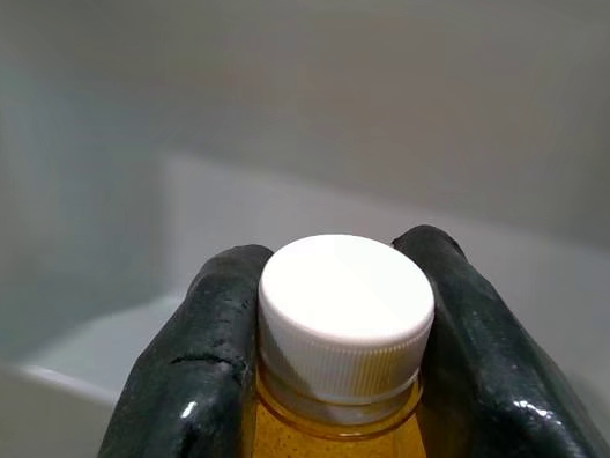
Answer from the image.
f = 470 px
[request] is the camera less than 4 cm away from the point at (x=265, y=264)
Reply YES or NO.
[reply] NO
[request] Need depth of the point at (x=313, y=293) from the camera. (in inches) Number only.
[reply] 2.7
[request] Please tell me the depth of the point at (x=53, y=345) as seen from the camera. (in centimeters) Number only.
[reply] 22.8
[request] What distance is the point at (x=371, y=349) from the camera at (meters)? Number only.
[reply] 0.063
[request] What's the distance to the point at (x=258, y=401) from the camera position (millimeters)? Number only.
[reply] 71
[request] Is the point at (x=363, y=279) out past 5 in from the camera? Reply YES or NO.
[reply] NO
